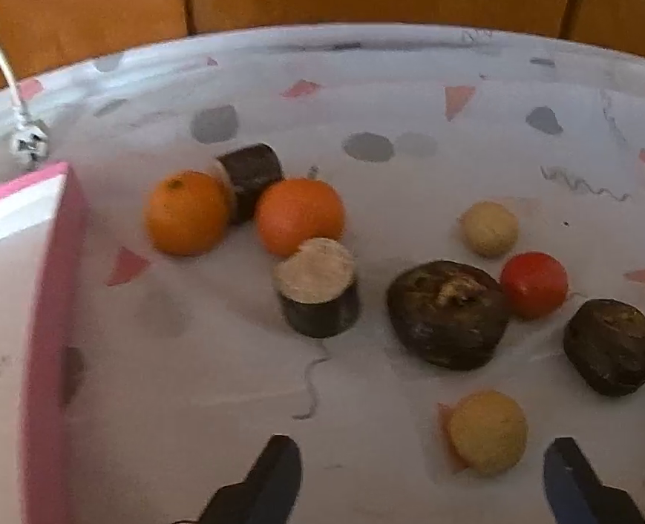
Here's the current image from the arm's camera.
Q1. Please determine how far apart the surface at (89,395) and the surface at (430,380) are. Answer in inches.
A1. About 5.2 in, straight-line.

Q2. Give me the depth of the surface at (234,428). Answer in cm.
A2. It's roughly 14.8 cm from the lens.

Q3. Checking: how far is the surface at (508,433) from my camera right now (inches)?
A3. 5.0 in, roughly.

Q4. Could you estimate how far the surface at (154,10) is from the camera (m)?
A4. I'd say 0.363 m.

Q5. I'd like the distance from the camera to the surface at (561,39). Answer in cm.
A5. It's about 41.9 cm away.

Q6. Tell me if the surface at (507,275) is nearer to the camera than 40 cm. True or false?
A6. true

